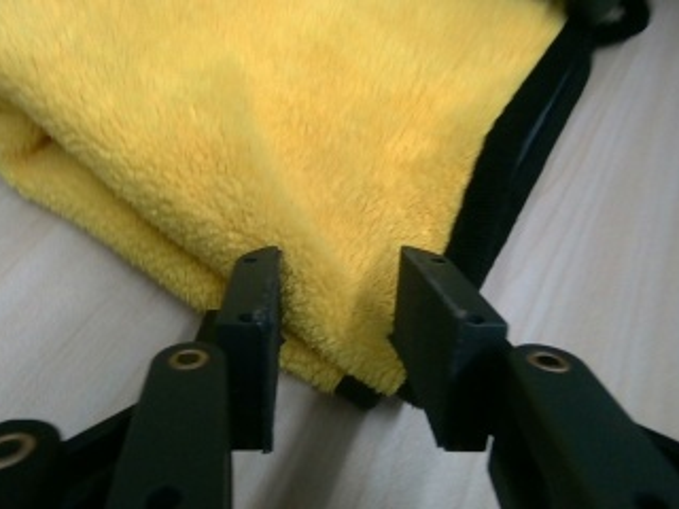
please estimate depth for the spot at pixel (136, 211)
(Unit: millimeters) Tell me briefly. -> Roughly 92 mm from the viewpoint.
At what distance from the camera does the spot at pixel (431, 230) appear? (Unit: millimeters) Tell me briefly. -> It's roughly 118 mm from the lens.
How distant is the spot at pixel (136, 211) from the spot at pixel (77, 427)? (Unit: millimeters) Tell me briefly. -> It comes to 54 mm.
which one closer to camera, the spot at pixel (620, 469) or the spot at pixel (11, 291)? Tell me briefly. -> It's the spot at pixel (620, 469).
